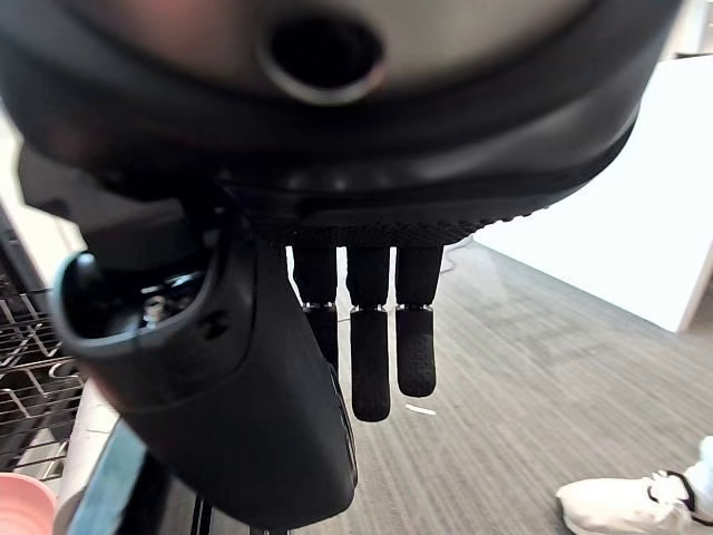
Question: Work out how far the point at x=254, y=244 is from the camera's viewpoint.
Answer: 6.4 centimetres

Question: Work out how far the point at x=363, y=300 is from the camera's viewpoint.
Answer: 13.9 centimetres

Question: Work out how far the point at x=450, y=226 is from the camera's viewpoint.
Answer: 7.1 centimetres

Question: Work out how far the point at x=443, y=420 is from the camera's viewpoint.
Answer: 75.5 centimetres

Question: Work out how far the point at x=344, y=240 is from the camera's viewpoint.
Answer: 8.0 centimetres

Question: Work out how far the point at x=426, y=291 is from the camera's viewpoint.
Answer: 13.6 centimetres

